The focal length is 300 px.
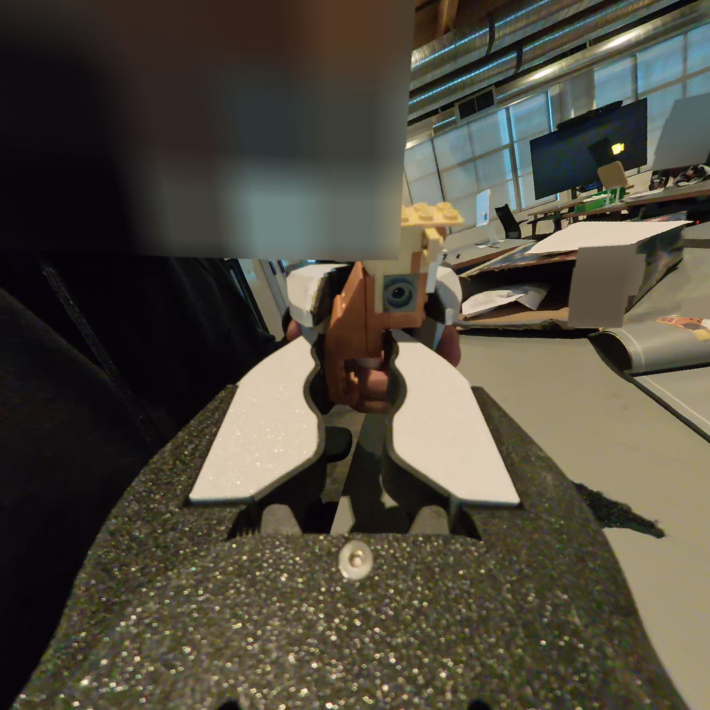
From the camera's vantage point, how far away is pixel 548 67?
4657 millimetres

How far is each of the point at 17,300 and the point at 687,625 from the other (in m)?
0.344

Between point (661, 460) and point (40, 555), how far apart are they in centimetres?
33.7

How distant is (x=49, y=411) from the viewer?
154mm

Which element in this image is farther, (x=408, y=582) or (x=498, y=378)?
(x=498, y=378)

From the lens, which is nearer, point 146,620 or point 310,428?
point 146,620

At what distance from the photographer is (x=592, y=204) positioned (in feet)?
9.961

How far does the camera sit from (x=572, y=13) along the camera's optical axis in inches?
138.48

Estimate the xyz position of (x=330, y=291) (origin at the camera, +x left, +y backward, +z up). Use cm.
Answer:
(1.1, -12.8, 2.7)

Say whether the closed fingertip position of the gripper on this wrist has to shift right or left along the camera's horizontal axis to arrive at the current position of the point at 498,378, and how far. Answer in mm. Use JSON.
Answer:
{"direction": "right", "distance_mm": 159}

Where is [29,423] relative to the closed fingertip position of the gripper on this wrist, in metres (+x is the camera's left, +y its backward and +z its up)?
(0.158, -0.001, -0.043)

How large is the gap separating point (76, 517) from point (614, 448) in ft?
1.055

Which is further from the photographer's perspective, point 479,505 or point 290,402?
point 290,402

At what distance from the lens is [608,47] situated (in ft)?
14.572

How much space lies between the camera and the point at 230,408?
0.085 metres

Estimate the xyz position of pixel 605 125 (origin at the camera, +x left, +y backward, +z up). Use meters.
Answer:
(-3.395, -4.031, 3.105)

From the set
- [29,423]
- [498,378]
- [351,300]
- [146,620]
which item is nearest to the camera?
[146,620]

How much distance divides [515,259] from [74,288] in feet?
1.926

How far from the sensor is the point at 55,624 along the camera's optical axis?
0.137 metres

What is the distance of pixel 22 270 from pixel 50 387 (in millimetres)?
69

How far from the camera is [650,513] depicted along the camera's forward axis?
0.157m

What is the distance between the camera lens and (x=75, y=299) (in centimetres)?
18.2

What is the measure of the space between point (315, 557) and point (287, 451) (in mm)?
27

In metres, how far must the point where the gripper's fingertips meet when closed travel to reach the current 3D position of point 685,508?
0.193

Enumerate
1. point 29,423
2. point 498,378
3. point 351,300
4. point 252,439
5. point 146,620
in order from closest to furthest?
point 146,620 → point 252,439 → point 351,300 → point 29,423 → point 498,378

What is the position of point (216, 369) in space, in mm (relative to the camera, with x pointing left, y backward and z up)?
(128, -275, -13)
